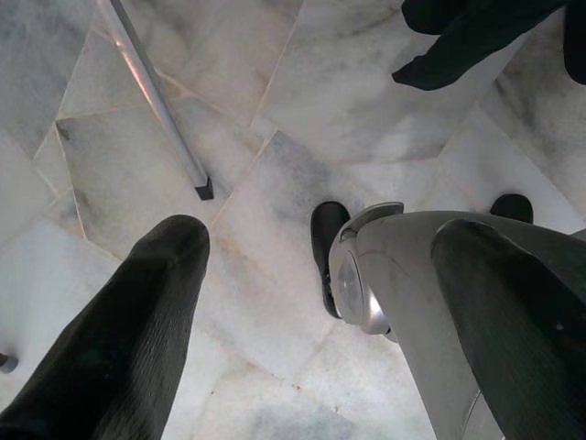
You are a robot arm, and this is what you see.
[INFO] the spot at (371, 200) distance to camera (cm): 61.4
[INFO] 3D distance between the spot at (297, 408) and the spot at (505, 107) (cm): 61.6
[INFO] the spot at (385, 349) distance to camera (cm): 62.8
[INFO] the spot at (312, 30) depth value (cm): 60.1
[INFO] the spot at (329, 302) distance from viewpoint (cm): 60.9
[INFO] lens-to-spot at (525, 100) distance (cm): 59.7
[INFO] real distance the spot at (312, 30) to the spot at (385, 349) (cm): 54.4
